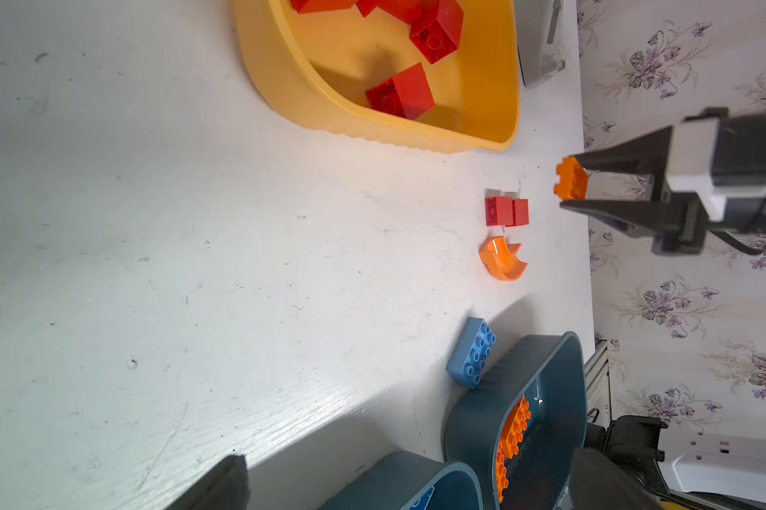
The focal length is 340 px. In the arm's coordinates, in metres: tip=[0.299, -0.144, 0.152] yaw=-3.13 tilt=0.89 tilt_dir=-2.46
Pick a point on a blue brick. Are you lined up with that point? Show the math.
Blue brick: pixel (477, 338)
Spot straight below the gripper: (236, 381)
Error right in the picture: about 0.228 m
Error up in the picture: about 0.005 m
Picture right, in the arm's axes = (cos(yaw), sin(yaw)) = (cos(-3.13), sin(-3.13)) = (-1.000, -0.012)
Picture up, in the arm's axes = (-sin(yaw), cos(yaw)) = (0.012, -1.000)
Move = error right * picture right + error up * picture up = 0.228 * (-1.000, -0.012) + 0.005 * (0.012, -1.000) = (-0.228, -0.008) m
Target = tip + move = (0.299, -0.144) + (-0.228, -0.008) = (0.071, -0.152) m
Distance to move = sqrt((-0.228)^2 + (-0.008)^2) = 0.228 m
Lined up (within 0.02 m)? 0.228 >= 0.02, so no
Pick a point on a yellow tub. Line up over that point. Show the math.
Yellow tub: pixel (325, 40)
Spot straight below the gripper: (236, 381)
Error right in the picture: about 0.051 m
Error up in the picture: about 0.216 m
Picture right, in the arm's axes = (cos(yaw), sin(yaw)) = (cos(-3.13), sin(-3.13)) = (-1.000, -0.012)
Picture up, in the arm's axes = (-sin(yaw), cos(yaw)) = (0.012, -1.000)
Move = error right * picture right + error up * picture up = 0.051 * (-1.000, -0.012) + 0.216 * (0.012, -1.000) = (-0.048, -0.217) m
Target = tip + move = (0.299, -0.144) + (-0.048, -0.217) = (0.251, -0.361) m
Distance to move = sqrt((-0.048)^2 + (-0.217)^2) = 0.222 m
Lined up already (within 0.02 m)? 0.222 >= 0.02, so no
